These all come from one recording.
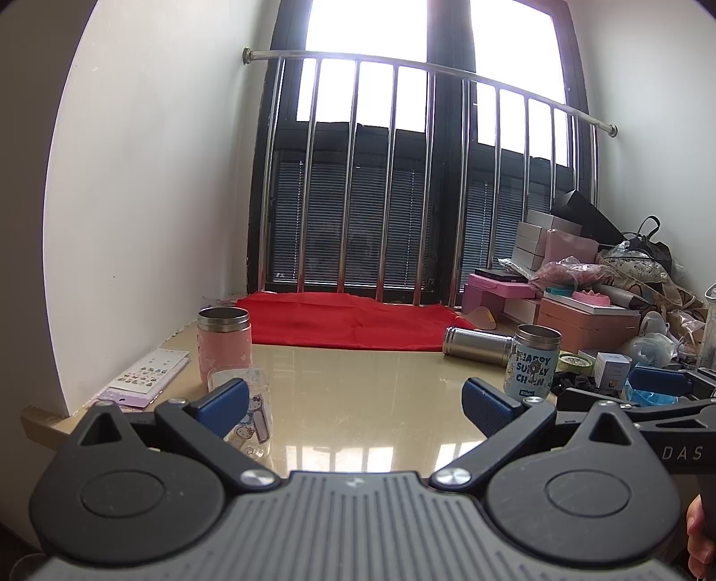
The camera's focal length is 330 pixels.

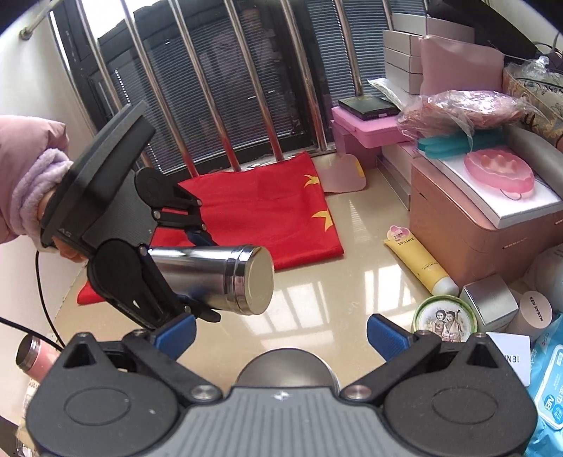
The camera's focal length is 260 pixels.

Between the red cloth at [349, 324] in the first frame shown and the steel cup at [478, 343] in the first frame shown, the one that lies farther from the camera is the red cloth.
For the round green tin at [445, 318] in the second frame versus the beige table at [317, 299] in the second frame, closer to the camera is the round green tin.
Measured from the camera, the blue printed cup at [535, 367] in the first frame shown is 437 mm away.
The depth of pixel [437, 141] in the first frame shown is 1054 mm.
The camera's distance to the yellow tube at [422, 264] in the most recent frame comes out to 322 mm.
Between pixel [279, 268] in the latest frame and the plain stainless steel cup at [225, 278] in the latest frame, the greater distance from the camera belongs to pixel [279, 268] in the latest frame.
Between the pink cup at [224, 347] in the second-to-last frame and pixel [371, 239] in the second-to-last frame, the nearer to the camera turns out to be the pink cup at [224, 347] in the second-to-last frame.
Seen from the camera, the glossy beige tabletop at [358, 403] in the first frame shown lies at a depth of 466 mm.
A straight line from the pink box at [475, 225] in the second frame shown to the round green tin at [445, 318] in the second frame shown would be 106 mm long.
